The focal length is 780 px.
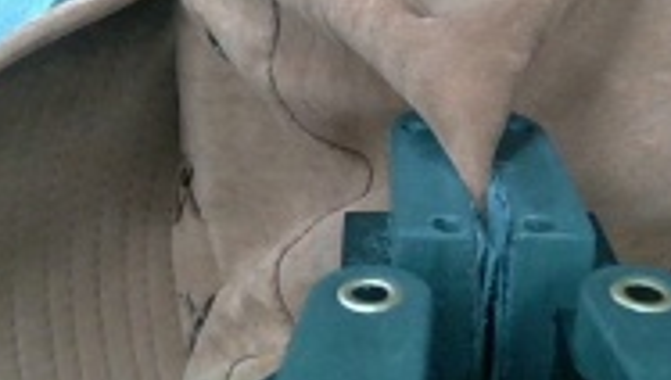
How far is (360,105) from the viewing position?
0.146 m

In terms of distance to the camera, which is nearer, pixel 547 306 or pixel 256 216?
pixel 547 306

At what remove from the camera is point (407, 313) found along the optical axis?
0.238 feet

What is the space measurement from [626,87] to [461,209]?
66 millimetres

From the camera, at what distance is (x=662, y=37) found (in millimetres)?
140

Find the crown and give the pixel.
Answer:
(554, 34)

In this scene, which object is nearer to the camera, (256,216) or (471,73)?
(471,73)

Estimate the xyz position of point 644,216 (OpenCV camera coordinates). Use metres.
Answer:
(0.053, 0.005, 0.132)

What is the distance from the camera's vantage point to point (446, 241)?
8.5 centimetres

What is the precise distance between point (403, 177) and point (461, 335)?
22 millimetres

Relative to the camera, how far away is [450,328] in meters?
0.085

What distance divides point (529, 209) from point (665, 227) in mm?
57

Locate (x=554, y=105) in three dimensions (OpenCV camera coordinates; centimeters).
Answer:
(3.9, -1.5, 13.6)

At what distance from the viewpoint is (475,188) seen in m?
0.094

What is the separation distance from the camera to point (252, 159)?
0.167 meters

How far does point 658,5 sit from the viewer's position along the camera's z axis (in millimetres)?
141

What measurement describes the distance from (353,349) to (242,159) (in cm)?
10.3
